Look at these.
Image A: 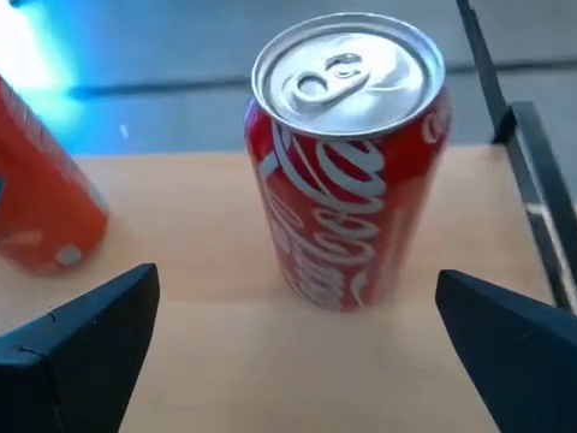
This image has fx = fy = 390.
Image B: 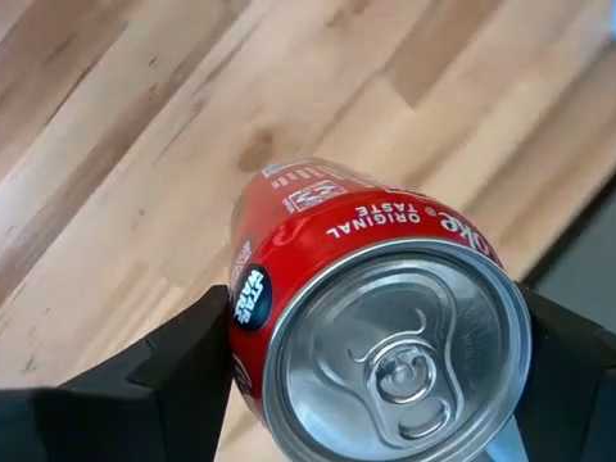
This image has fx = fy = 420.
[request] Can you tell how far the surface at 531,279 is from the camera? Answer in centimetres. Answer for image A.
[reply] 20.3
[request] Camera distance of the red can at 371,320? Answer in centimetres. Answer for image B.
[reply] 7.5
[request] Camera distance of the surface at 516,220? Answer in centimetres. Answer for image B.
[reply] 36.1
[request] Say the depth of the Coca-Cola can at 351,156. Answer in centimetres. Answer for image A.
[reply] 11.1
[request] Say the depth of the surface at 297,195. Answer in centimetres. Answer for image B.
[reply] 9.5
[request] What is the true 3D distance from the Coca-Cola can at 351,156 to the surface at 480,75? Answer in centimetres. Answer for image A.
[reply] 142.9
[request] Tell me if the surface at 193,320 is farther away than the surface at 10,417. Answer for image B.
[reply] Yep
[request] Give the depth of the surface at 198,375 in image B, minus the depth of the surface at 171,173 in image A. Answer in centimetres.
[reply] -19.2
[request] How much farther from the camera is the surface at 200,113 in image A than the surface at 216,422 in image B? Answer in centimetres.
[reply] 132.7
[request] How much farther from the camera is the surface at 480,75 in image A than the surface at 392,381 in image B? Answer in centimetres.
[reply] 124.2
